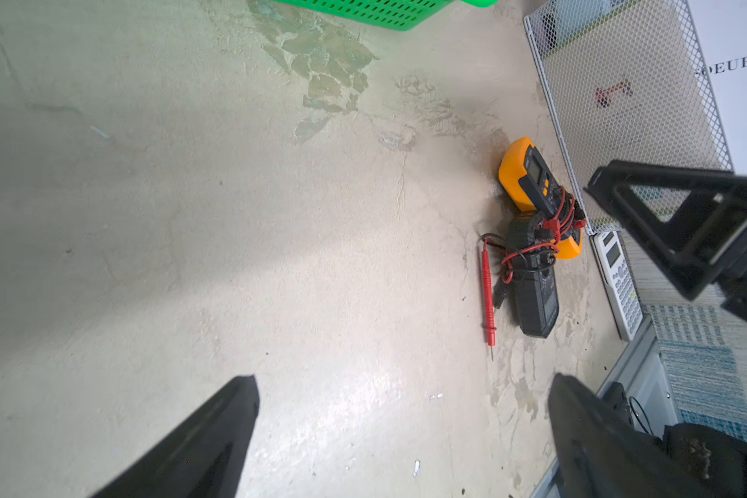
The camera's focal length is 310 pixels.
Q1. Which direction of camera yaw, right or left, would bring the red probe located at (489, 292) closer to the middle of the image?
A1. right

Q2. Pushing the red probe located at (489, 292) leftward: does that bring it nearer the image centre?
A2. yes

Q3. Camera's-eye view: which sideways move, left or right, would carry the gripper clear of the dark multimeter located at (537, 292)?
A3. left

